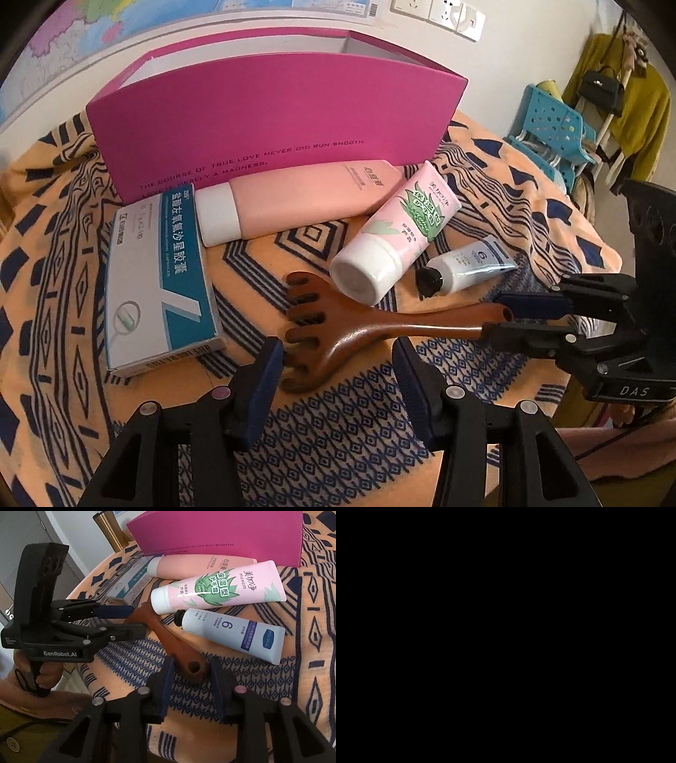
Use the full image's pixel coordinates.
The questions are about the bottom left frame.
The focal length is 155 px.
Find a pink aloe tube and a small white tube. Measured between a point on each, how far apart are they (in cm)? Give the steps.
Pink aloe tube: at (217, 588), depth ~ 15.0 cm
Small white tube: at (234, 635), depth ~ 12.1 cm
Difference in the image plane ~ 4.6 cm
Depth difference = 15.0 - 12.1 = 2.9 cm
Distance = sqrt(difference in the image plane**2 + depth difference**2) = sqrt(4.6**2 + 2.9**2) = 5.4 cm
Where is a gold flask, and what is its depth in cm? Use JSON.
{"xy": [110, 528], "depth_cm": 44.3}
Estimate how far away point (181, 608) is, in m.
0.164
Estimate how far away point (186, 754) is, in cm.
8.3
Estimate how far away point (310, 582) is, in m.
0.140
